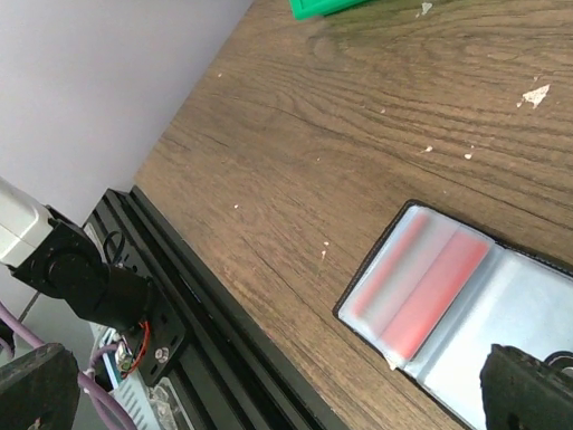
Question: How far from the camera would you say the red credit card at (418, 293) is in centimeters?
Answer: 27.5 centimeters

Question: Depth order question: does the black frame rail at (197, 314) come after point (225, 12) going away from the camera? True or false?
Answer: false

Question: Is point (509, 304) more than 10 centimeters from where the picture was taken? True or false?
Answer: true

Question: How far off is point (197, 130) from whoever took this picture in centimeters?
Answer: 60.7 centimeters

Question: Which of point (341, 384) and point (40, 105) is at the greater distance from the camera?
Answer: point (40, 105)

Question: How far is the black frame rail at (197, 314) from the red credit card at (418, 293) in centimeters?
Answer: 23.9 centimeters

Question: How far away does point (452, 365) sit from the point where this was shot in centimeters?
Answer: 25.1 centimeters

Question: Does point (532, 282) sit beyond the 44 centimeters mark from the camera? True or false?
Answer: false

